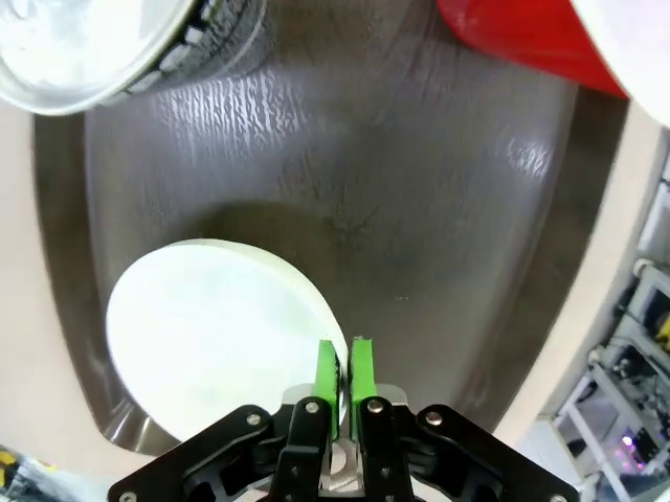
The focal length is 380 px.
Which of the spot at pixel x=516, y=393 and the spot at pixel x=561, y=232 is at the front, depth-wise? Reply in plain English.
For the spot at pixel x=516, y=393 versus the spot at pixel x=561, y=232, closer to the camera is the spot at pixel x=561, y=232.

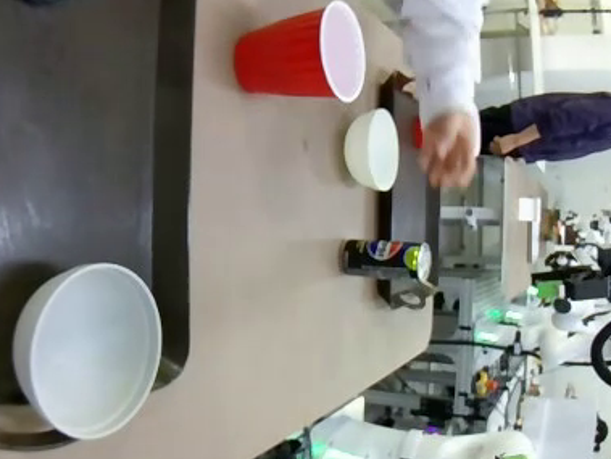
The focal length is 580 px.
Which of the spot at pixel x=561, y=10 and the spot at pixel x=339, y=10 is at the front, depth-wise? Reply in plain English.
For the spot at pixel x=561, y=10 versus the spot at pixel x=339, y=10, closer to the camera is the spot at pixel x=339, y=10.

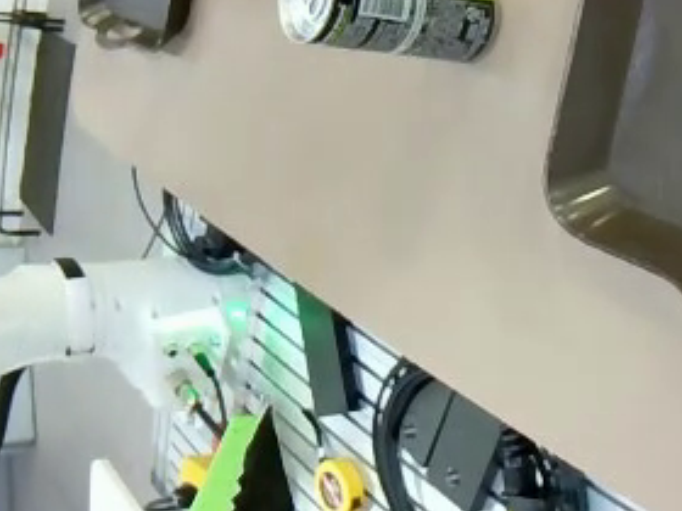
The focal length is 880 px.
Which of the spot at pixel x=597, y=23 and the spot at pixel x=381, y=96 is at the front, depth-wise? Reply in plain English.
For the spot at pixel x=597, y=23 versus the spot at pixel x=381, y=96, closer to the camera is the spot at pixel x=597, y=23.

